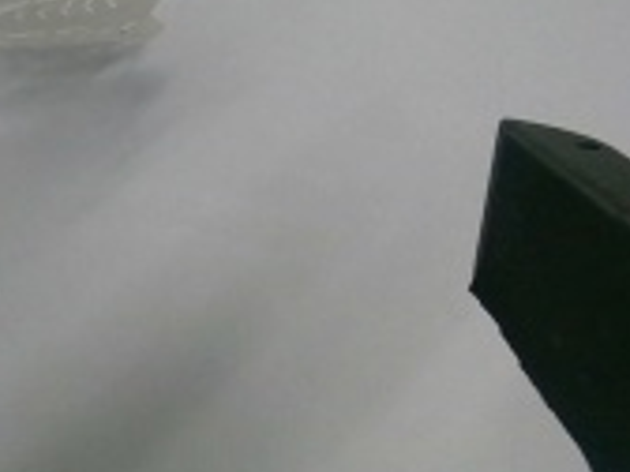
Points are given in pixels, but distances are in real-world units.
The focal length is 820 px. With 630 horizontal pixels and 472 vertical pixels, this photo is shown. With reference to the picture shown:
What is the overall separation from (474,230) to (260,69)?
0.059 m

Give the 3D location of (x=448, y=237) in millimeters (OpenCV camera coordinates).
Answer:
(28, 0, 184)

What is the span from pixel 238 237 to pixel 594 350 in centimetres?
9.0

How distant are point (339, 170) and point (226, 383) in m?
0.054

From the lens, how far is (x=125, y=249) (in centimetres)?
16.2

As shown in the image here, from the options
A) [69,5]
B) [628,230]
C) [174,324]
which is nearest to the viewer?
[628,230]

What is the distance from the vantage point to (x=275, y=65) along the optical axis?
0.186 meters

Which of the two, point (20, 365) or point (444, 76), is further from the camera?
point (444, 76)

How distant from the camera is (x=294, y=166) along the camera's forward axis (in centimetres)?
17.9

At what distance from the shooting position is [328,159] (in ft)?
0.597

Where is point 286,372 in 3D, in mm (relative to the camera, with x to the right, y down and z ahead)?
(-6, 27, 163)

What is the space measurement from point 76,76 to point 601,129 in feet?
0.407

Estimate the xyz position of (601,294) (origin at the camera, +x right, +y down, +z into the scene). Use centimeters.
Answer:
(3.0, 0.6, 9.2)

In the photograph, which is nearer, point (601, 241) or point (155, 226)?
point (601, 241)

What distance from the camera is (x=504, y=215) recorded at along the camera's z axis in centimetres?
10.8

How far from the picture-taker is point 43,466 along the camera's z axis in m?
0.144

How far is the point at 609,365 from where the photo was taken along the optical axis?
92 mm

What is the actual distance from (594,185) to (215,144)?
9.8cm

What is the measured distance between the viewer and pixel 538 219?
10.1cm

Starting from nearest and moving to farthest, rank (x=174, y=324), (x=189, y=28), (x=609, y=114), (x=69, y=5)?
(x=69, y=5), (x=174, y=324), (x=189, y=28), (x=609, y=114)

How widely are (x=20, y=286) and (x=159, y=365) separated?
3.1cm

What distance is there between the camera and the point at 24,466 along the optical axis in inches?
5.62

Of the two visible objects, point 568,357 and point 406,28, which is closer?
point 568,357
